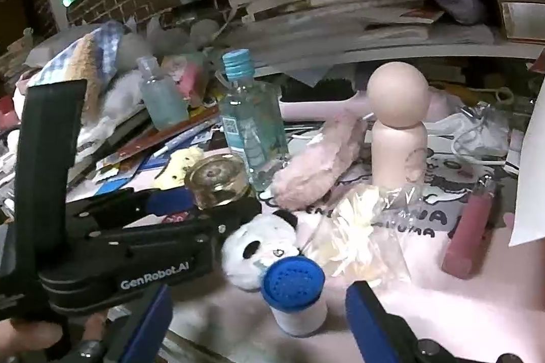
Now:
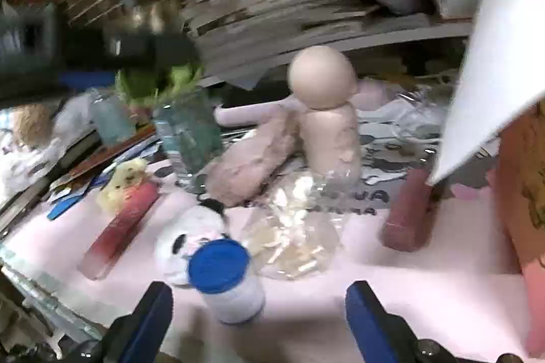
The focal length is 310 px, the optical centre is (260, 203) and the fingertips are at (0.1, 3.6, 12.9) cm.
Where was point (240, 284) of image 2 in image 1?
[316, 303]
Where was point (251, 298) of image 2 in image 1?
[320, 314]
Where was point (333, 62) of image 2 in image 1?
[413, 83]
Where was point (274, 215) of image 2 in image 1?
[341, 228]
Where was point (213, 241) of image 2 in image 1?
[291, 256]
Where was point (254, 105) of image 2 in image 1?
[316, 102]
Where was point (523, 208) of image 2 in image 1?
out of view
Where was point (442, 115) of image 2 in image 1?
[500, 139]
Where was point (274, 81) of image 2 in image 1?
[337, 79]
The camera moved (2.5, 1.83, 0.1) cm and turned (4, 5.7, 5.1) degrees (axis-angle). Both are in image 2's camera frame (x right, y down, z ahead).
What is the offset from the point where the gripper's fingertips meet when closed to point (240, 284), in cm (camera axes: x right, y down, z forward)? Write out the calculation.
Same point in image 1: (316, 303)
Lens distortion: small
Without the rotation = (316, 303) rotated by (-4, -5.7, -5.1) degrees = (295, 322)
Parallax in x = 295 - 240 = 55 px
Pixels from centre = 295 - 260 = 35 px
Depth = (focal length · move right - pixels from centre · move ahead) / parallax = (310 · 2.5 - 35 · 0.1) / 55 = (775 - 3.5) / 55 = 771.5 / 55 = 14.0 cm
Right of the camera = (x - centre x) · depth / focal length = (240 - 260) · 14.0 / 310 = -0.9 cm
Down from the camera = (y - centre y) · depth / focal length = (284 - 203) · 14.0 / 310 = 3.7 cm
Offset = (right, down, depth) - fingertips = (-0.9, 3.7, 14.0) - (0.1, 3.6, 12.9) = (-1.0, 0.1, 1.1) cm
Between the fingers? maybe
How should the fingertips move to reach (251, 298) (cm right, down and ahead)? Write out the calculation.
Same point in image 1: (320, 314)
Lens distortion: too large to triangulate
Depth by eye ≈ 14.5 cm
Right of the camera ≈ -0.4 cm
Down from the camera ≈ 4.6 cm
Offset = (right, down, depth) - fingertips = (-0.4, 4.6, 14.5) - (0.1, 3.6, 12.9) = (-0.5, 1.0, 1.6) cm
Between the fingers? maybe
